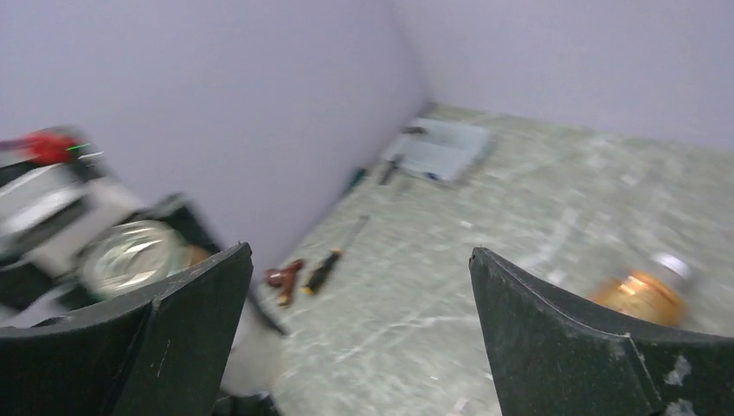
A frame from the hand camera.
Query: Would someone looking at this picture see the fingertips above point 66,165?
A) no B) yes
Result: A
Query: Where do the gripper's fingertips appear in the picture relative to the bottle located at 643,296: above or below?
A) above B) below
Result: A
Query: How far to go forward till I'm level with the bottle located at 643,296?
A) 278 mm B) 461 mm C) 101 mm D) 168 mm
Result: C
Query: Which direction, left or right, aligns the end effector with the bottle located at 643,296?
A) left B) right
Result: B
